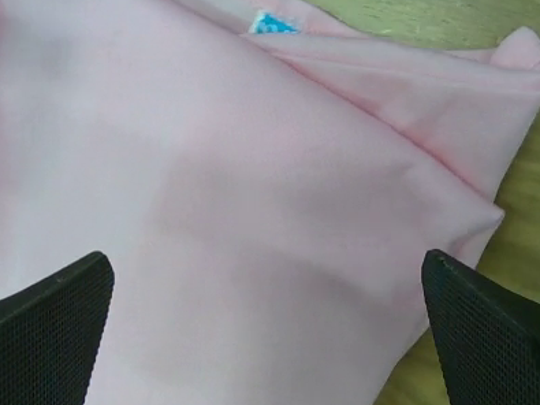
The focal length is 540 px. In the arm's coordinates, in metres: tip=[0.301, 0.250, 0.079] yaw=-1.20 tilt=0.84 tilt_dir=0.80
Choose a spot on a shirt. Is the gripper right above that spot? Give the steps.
Shirt: at (201, 205)
Going straight down, the gripper lands at: (320, 234)
Error right in the image ≈ -0.050 m
Error up in the image ≈ 0.008 m
Image right, in the arm's axes = (cos(yaw), sin(yaw)) = (cos(-1.20), sin(-1.20)) = (0.362, -0.932)
Image up, in the arm's axes = (-sin(yaw), cos(yaw)) = (0.932, 0.362)
Move = error right × image right + error up × image up = -0.050 × (0.362, -0.932) + 0.008 × (0.932, 0.362) = (-0.011, 0.049) m
Target = tip + move = (0.301, 0.250) + (-0.011, 0.049) = (0.290, 0.299) m
Distance to move = √((-0.011)² + 0.049²) = 0.050 m
Lined up (within 0.02 m)? 0.050 ≥ 0.02, so no
